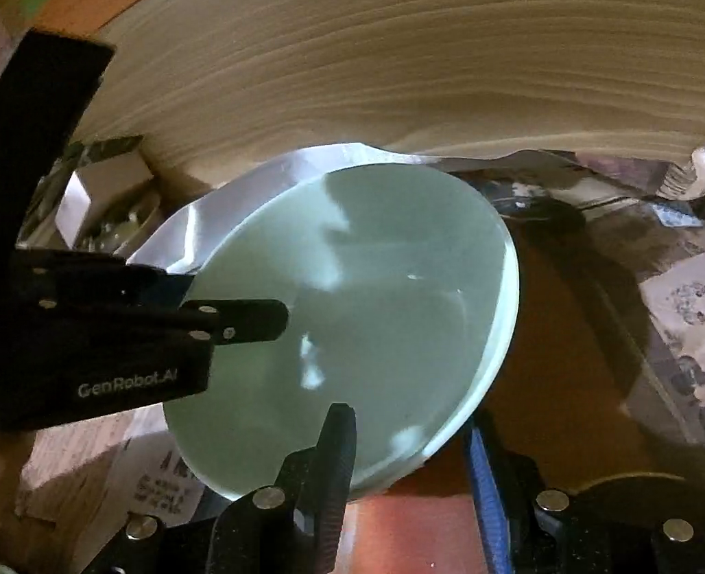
What depth does the camera see pixel (452, 356) at (metres)? 0.157 metres from the camera.
What depth does the camera see the bowl at (377, 288) at (metres)? 0.192 metres from the camera.
What depth does the camera see pixel (94, 167) at (metres)? 0.288 metres from the camera.
